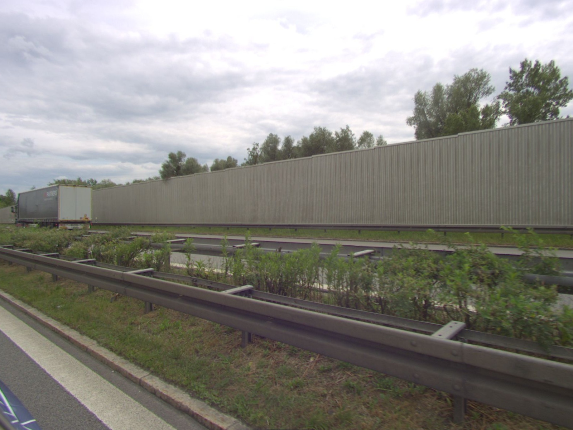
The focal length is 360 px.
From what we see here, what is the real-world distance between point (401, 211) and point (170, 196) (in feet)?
69.2

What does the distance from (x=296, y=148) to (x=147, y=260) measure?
55.2m

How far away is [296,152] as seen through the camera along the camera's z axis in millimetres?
63042

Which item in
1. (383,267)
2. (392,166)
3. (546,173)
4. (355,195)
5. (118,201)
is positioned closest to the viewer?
(383,267)

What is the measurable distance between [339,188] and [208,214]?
39.7 ft

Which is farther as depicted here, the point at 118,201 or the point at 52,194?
the point at 118,201

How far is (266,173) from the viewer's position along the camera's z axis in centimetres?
2340

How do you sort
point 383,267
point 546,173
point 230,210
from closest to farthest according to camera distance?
point 383,267, point 546,173, point 230,210

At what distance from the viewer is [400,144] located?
17.3 meters

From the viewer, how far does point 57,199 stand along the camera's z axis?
29.0m

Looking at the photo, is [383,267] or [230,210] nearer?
[383,267]

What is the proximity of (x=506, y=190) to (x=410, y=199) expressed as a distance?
3.93 meters

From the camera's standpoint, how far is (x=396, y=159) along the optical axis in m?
17.5

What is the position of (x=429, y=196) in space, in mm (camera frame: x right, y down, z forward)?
(6599, -831, 16555)

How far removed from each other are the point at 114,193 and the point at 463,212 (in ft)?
117

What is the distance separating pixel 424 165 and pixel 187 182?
19410 mm

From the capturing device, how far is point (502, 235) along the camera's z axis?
14.0 m

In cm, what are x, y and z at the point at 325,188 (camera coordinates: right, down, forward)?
(222, -146, 2034)

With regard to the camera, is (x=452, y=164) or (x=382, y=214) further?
(x=382, y=214)

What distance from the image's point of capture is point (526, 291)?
2.45 m

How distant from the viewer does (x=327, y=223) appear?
66.7 ft

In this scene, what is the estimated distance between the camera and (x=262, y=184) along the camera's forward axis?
23.7 m

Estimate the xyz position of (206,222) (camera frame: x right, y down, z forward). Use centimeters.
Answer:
(-625, 55, 2792)
